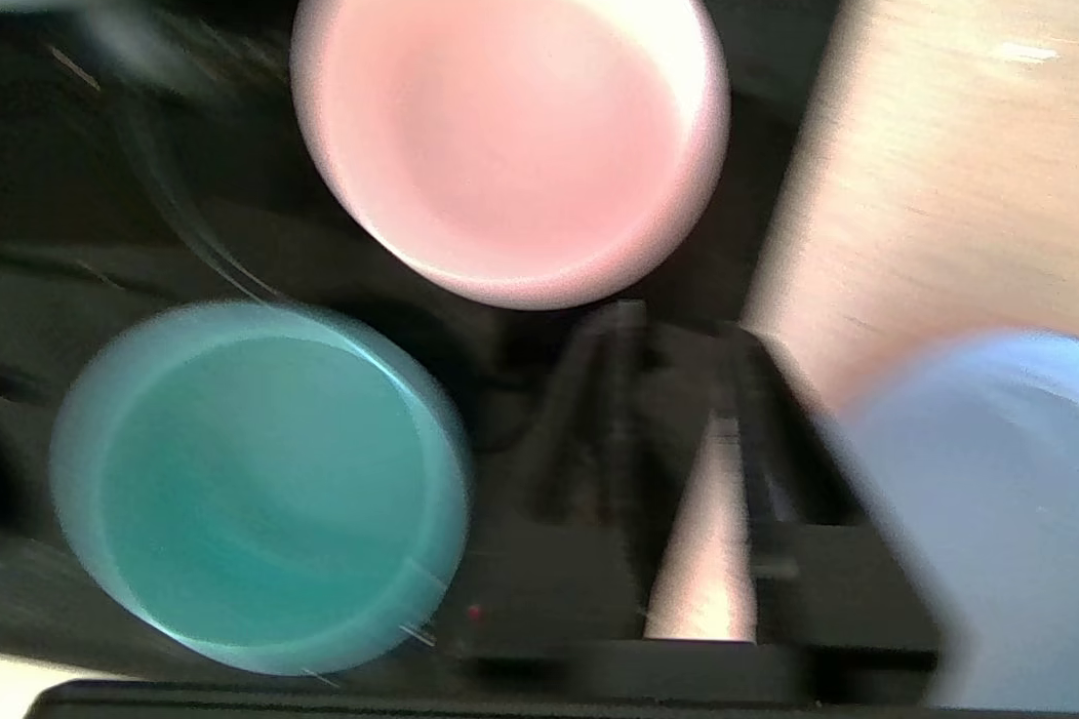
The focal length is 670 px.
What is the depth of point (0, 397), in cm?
25.1
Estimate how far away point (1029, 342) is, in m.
0.282
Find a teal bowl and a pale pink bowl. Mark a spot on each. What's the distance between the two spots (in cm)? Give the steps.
Teal bowl: at (261, 458), depth: about 25.1 cm
Pale pink bowl: at (511, 102), depth: about 24.0 cm
Gap in the image plane: about 16.3 cm
Depth gap = 25.1 - 24.0 = 1.1 cm
Total distance = sqrt(gap in the image plane^2 + depth gap^2) = sqrt(16.3^2 + 1.1^2) = 16.3 cm
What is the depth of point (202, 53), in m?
0.241
